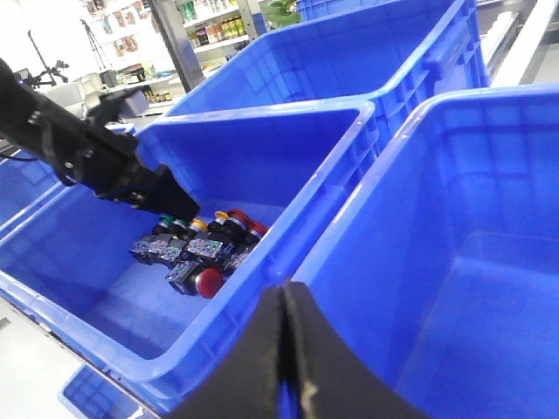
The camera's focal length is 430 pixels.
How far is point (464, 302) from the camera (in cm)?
39.9
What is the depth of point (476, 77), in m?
0.64
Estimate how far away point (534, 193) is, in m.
0.39
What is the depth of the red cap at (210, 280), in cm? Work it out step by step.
Actual span ~ 3.6 cm
Endpoints: (199, 292), (219, 272)
Apparent span = sqrt((219 - 199)**2 + (292 - 272)**2) = 28 px
Depth = focal length * actual span / apparent span = 430 * 3.6 / 28 = 55.3 cm
